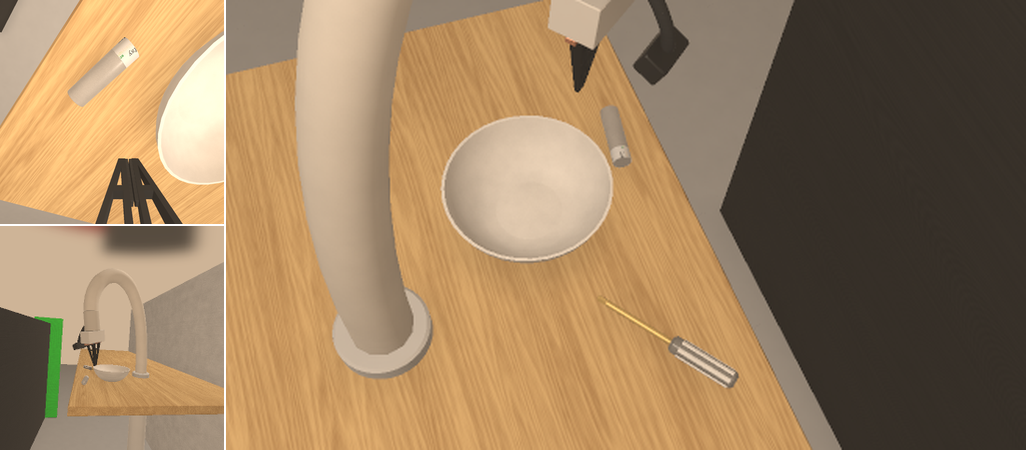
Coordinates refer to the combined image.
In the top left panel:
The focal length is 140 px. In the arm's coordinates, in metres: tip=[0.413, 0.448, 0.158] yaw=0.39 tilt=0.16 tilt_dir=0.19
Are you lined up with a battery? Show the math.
Battery: at (103, 72)
Where the gripper would land: (110, 110)
Offset right in the picture ≈ -0.008 m
Offset up in the picture ≈ 0.046 m
Picture right, in the arm's axes = (cos(yaw), sin(yaw)) = (cos(0.39), sin(0.39)) = (0.925, 0.380)
Picture up, in the arm's axes = (-sin(yaw), cos(yaw)) = (-0.380, 0.925)
Move = offset right × picture right + offset up × picture up = -0.008 × (0.925, 0.380) + 0.046 × (-0.380, 0.925) = (-0.025, 0.040) m
Goal = tip + move = (0.413, 0.448) + (-0.025, 0.040) = (0.388, 0.488) m
Distance to move = √((-0.025)² + 0.040²) = 0.047 m
Lined up (within 0.02 m)? 0.047 ≥ 0.02, so no
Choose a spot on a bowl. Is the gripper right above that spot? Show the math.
Bowl: at (195, 118)
Where the gripper would land: (110, 110)
Offset right in the picture ≈ 0.109 m
Offset up in the picture ≈ -0.019 m
Picture right, in the arm's axes = (cos(yaw), sin(yaw)) = (cos(0.39), sin(0.39)) = (0.925, 0.380)
Picture up, in the arm's axes = (-sin(yaw), cos(yaw)) = (-0.380, 0.925)
Move = offset right × picture right + offset up × picture up = 0.109 × (0.925, 0.380) + (-0.019) × (-0.380, 0.925) = (0.108, 0.024) m
Goal = tip + move = (0.413, 0.448) + (0.108, 0.024) = (0.521, 0.472) m
Distance to move = √(0.108² + 0.024²) = 0.111 m
Lined up (within 0.02 m)? 0.111 ≥ 0.02, so no
